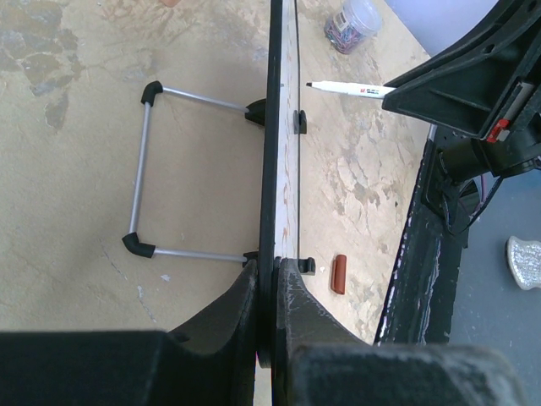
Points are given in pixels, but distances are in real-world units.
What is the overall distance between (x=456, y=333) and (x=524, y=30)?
38.2cm

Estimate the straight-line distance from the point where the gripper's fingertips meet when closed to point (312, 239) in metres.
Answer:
0.243

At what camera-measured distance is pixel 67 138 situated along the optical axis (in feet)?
0.942

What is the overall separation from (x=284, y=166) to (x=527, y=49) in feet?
0.656

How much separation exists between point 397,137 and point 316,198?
210 millimetres

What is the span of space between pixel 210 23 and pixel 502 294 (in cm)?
58.0

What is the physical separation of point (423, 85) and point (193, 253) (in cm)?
22.8

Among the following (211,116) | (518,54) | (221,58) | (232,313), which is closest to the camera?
(232,313)

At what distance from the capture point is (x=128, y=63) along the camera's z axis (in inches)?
13.13

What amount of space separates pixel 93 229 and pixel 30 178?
0.179 feet

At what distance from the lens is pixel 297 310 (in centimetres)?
9.0

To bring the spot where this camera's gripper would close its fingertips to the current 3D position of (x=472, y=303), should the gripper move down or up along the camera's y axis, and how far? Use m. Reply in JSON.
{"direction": "down", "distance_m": 0.119}

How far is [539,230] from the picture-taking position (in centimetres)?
71.4

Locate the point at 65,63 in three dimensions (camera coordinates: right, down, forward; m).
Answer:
(-0.166, -0.113, 0.304)

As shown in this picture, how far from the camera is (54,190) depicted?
272 mm

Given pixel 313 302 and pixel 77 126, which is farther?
pixel 77 126

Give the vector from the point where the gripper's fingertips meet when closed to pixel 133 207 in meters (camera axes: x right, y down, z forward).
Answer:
(-0.110, -0.023, 0.148)

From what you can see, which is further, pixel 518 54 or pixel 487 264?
pixel 487 264

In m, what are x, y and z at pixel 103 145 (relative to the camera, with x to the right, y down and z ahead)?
(-0.134, -0.047, 0.300)

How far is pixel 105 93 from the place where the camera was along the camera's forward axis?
31.4cm

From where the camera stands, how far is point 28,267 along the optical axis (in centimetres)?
24.9

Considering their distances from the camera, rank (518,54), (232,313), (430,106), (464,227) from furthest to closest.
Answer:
(464,227) > (430,106) > (518,54) > (232,313)

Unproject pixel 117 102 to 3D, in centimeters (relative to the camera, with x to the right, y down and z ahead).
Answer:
(-13.0, -8.5, 31.7)

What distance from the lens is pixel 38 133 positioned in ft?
0.910

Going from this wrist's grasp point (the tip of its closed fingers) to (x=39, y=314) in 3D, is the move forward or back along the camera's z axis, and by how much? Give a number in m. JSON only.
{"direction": "forward", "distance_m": 0.096}

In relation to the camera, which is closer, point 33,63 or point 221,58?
point 33,63

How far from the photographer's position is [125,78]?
328mm
